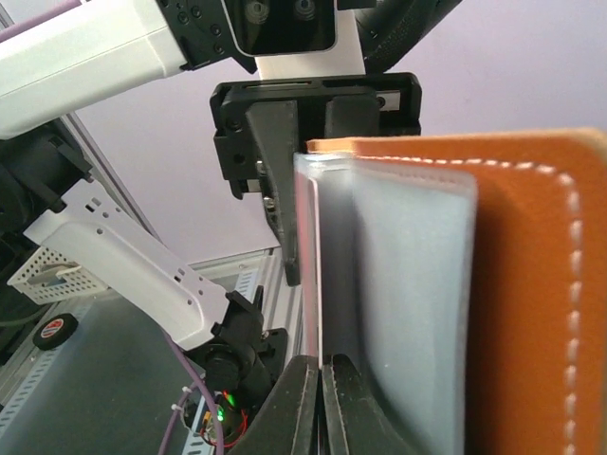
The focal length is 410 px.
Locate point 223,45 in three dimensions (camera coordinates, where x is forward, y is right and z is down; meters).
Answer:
(0.244, -0.048, -0.109)

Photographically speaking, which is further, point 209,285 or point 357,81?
point 209,285

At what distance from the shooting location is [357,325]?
0.098 metres

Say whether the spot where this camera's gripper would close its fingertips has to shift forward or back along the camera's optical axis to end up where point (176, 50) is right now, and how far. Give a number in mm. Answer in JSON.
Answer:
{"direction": "forward", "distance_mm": 158}

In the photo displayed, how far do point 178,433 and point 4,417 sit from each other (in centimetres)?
35.1

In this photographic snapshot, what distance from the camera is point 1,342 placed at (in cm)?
171.8

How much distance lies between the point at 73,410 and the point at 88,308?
26.0cm

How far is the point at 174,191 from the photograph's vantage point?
29.27 inches

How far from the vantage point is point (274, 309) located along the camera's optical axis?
655 mm

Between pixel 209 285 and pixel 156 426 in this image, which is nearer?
pixel 209 285

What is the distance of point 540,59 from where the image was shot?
540 mm

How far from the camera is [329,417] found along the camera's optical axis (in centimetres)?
6.6

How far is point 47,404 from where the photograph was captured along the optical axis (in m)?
0.653

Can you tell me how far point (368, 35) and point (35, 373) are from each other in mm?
797

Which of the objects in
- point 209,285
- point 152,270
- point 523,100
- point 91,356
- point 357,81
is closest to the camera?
point 357,81

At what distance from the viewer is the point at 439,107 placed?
59.4 centimetres

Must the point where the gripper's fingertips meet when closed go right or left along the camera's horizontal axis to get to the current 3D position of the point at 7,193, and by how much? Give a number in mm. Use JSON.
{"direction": "left", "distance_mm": 236}

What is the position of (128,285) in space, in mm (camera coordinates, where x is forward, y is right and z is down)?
(398, -169, 56)

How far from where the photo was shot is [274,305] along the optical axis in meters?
0.660

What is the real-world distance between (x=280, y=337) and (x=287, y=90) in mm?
461

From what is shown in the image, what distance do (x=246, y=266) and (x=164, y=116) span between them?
301 millimetres

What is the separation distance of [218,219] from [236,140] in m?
0.583

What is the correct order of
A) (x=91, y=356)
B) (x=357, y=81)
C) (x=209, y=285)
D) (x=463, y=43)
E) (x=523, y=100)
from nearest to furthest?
(x=357, y=81), (x=209, y=285), (x=463, y=43), (x=523, y=100), (x=91, y=356)

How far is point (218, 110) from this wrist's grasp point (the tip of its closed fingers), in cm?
14.0

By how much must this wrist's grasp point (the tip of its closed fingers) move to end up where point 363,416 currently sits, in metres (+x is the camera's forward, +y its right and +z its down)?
(-0.032, 0.004, -0.005)

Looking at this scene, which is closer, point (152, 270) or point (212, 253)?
point (152, 270)

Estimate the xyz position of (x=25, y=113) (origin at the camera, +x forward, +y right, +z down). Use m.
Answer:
(0.297, -0.200, -0.082)
